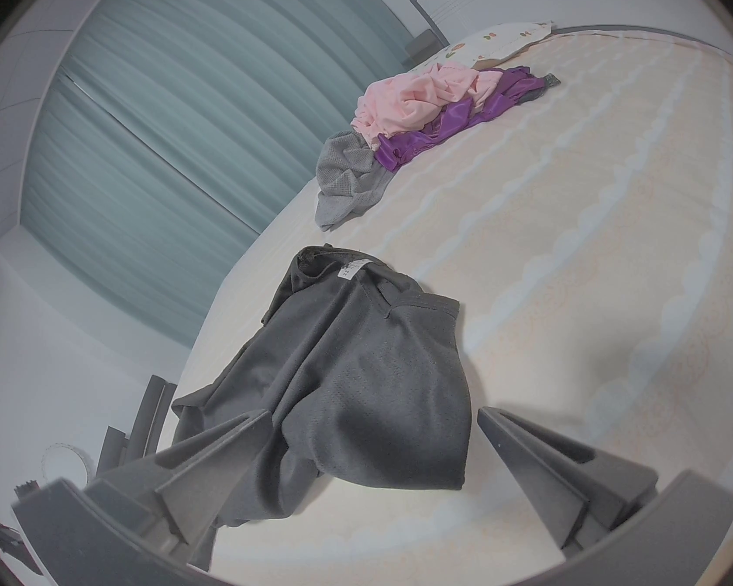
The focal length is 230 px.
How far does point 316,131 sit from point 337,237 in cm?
130.2

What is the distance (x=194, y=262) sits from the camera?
1563 millimetres

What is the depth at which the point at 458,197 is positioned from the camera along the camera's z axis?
0.682ft

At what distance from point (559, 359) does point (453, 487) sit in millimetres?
77

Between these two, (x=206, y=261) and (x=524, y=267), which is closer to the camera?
(x=524, y=267)

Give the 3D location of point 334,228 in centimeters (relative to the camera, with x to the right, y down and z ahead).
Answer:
(-5.5, -11.2, 38.3)

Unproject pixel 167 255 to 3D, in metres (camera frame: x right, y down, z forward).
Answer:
(-1.615, -0.316, 1.466)

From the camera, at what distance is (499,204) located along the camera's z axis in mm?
165

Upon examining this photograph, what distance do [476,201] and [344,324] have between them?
16.5cm

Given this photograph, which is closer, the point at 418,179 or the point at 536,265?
the point at 536,265

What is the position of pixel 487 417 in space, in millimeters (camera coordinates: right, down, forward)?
(50, 51, 79)

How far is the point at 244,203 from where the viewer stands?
140.3 centimetres

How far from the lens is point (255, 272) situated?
0.663m

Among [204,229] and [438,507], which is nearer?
[438,507]

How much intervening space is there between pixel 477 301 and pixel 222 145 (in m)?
1.686

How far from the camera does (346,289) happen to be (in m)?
0.226

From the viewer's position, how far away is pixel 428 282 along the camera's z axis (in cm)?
17.3

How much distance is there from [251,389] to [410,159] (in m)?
0.426

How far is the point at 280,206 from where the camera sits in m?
1.470

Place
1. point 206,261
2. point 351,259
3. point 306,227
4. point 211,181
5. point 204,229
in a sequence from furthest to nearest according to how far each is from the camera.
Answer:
point 206,261 > point 204,229 > point 211,181 > point 306,227 > point 351,259

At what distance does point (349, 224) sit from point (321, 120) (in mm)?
1302

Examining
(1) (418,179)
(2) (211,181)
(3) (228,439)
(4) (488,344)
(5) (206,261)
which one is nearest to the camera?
(3) (228,439)

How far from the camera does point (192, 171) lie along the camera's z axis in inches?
46.14
